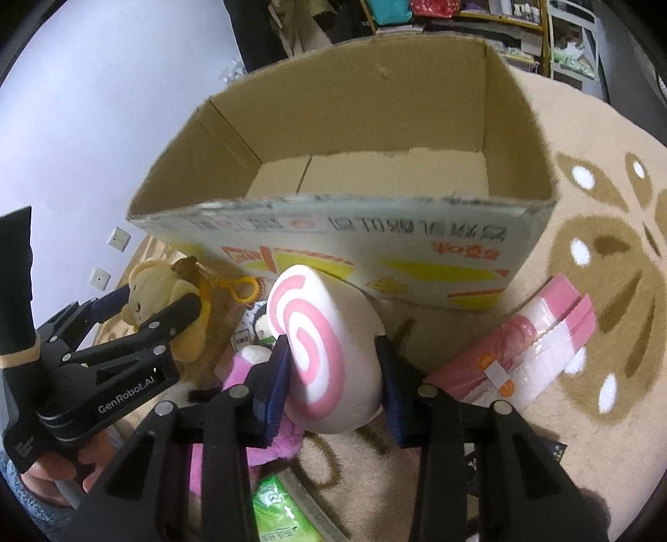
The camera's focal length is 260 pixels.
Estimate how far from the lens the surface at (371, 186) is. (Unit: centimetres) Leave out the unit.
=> 20.7
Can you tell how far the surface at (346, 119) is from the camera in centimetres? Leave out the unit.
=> 19.2
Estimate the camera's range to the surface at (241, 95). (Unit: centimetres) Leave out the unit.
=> 18.0
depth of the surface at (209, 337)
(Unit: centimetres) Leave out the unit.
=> 21.3
